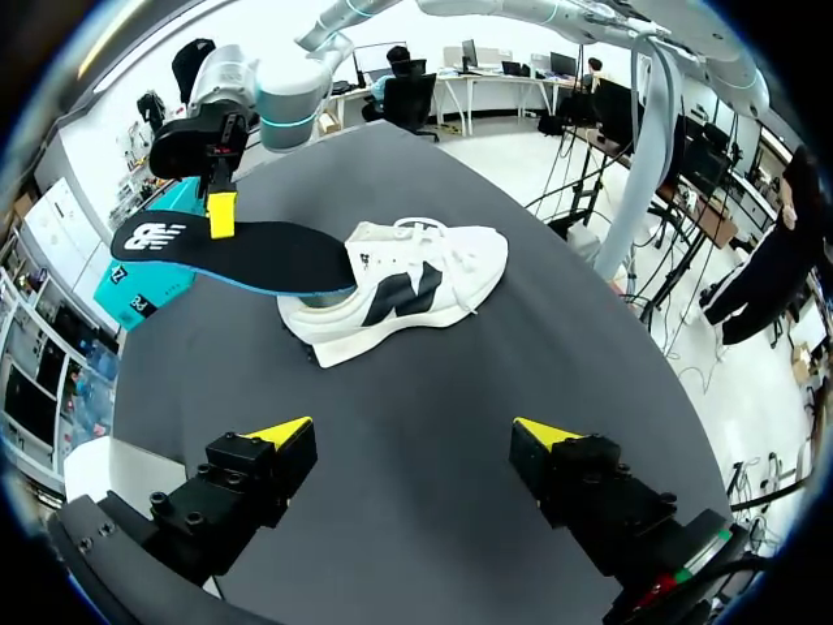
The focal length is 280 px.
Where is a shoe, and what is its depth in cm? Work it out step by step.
Pixel: (423, 272)
Edges: (375, 224), (410, 326)
Size in pixels = √((410 − 375)² + (326 − 224)²) = 108 px
True size ≈ 12.2 cm
Distance from the camera = focal length × true size ÷ size in pixels = 280 × 12.2 ÷ 108 = 31.6 cm
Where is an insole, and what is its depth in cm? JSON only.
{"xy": [270, 257], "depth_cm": 20.9}
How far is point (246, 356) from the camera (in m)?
0.34
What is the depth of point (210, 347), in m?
0.36
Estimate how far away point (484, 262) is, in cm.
31.1
